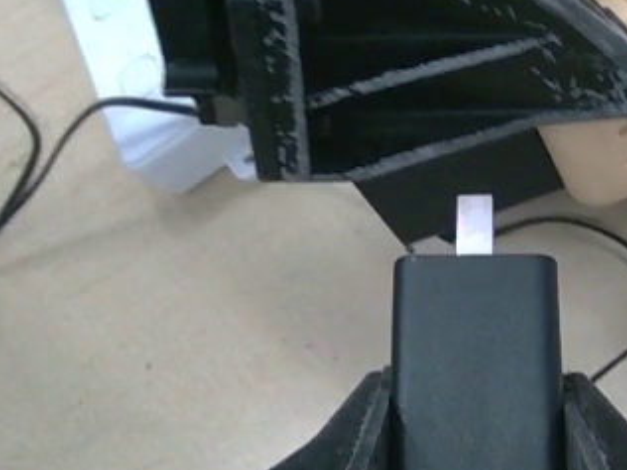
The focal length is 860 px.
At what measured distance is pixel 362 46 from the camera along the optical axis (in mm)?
162

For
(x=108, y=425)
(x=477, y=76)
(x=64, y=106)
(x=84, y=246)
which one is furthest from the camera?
(x=64, y=106)

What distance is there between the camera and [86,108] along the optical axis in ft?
1.199

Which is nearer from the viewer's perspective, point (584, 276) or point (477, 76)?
point (477, 76)

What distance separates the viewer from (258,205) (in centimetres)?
31.0

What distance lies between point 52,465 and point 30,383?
32 mm

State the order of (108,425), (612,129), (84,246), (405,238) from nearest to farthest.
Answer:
1. (612,129)
2. (405,238)
3. (108,425)
4. (84,246)

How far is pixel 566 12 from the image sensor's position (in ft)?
0.502

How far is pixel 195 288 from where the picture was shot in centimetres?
31.3

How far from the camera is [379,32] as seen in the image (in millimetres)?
161

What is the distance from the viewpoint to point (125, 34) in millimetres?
322

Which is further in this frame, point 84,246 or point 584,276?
point 84,246

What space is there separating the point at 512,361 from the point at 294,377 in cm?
16.6

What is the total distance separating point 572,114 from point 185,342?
0.570 ft

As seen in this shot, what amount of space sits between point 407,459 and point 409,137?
7.7 cm

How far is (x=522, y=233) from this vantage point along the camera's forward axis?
25.8cm

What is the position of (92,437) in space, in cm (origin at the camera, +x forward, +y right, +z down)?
(31.5, -7.3, 6.9)

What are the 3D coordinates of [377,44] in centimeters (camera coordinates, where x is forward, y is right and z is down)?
(16.2, 1.2, -3.6)

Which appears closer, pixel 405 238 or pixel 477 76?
pixel 477 76

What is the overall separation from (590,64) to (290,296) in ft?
0.495

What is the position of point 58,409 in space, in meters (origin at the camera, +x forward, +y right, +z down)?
(0.326, -0.087, 0.061)

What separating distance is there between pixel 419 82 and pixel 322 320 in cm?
13.0

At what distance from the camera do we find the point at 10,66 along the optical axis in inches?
15.57
